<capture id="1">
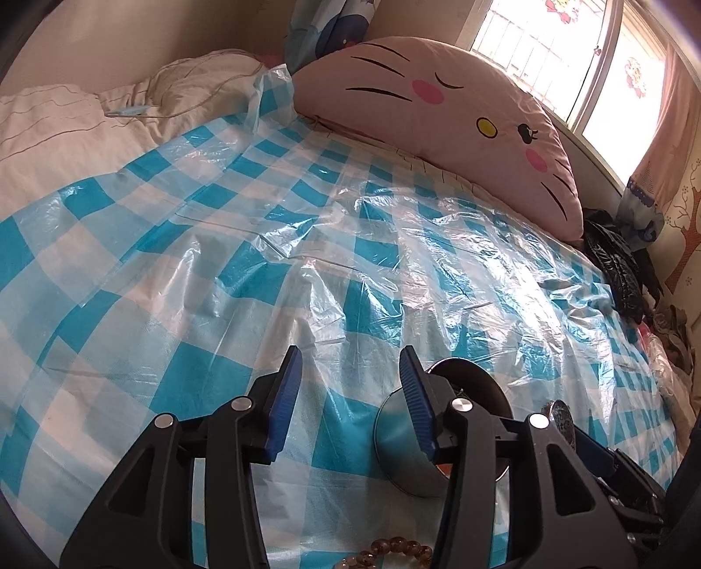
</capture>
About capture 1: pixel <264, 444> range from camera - 2.6 inches
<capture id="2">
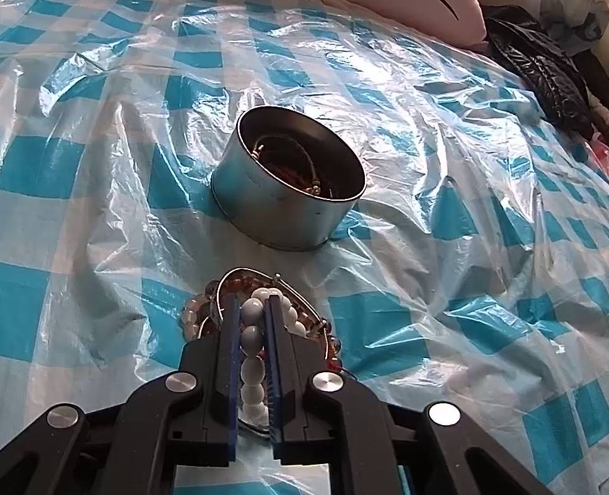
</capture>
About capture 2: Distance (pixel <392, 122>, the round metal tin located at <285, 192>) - 10.1 inches
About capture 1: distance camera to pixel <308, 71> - 22.1 inches
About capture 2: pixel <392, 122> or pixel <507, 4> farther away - Pixel <507, 4>
